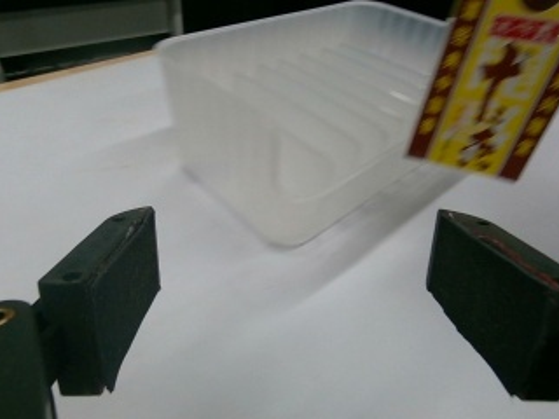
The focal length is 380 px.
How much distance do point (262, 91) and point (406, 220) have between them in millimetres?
146

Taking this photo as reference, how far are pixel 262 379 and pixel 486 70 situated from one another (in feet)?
0.608

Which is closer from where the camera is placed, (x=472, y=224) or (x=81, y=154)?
(x=472, y=224)

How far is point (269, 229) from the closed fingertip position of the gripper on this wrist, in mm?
129

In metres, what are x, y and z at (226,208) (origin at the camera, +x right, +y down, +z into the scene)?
(-0.039, -0.001, 0.270)

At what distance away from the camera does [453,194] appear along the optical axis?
0.312 metres

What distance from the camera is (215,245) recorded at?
24.6cm

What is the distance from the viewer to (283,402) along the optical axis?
180 mm

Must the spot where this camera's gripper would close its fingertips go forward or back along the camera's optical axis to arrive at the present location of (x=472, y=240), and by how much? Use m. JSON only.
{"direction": "back", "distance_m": 0.028}

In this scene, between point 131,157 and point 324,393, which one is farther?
point 131,157

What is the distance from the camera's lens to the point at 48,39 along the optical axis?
4.908 feet

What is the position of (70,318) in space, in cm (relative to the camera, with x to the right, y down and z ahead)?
(-3.6, 1.9, 6.4)

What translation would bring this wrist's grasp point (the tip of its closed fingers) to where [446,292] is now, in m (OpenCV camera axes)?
(0.038, 0.013, -0.018)

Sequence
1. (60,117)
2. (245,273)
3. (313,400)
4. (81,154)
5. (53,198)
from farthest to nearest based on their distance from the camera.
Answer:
(60,117)
(81,154)
(53,198)
(245,273)
(313,400)

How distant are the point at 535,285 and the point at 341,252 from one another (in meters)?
0.185

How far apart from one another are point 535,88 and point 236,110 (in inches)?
5.68

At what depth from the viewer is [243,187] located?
0.776ft

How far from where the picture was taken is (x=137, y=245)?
3.26 inches

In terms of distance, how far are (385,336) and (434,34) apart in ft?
0.855

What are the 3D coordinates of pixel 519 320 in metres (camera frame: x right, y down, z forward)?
(0.045, 0.021, 0.073)

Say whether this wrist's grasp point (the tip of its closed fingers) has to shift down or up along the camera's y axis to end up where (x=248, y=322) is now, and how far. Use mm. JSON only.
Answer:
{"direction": "down", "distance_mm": 55}

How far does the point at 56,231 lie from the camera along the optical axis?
23.9cm

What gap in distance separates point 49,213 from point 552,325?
0.273 m

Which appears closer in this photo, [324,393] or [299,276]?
[324,393]

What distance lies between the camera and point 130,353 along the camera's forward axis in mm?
187

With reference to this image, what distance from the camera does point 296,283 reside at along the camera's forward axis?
0.757ft

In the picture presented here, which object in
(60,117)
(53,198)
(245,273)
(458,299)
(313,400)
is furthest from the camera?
(60,117)
